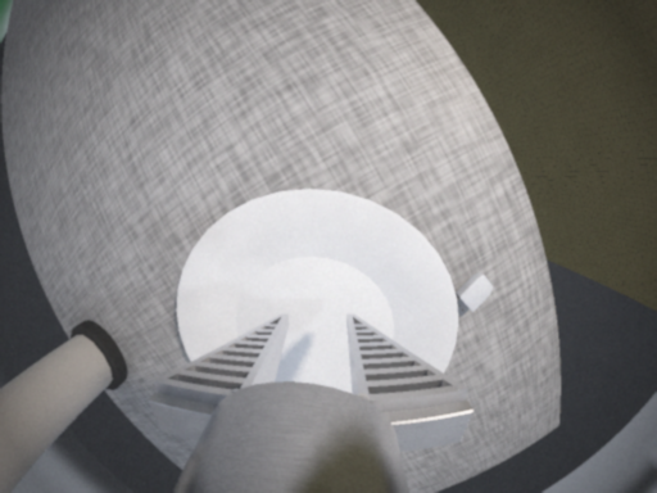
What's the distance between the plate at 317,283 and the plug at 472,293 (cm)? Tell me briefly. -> ~11.8cm
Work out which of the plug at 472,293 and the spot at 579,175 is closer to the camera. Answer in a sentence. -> The plug at 472,293 is the nearer one.
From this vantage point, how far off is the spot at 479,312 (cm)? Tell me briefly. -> 19.8cm, roughly.
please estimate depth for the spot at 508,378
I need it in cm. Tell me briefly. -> Approximately 21.2cm.
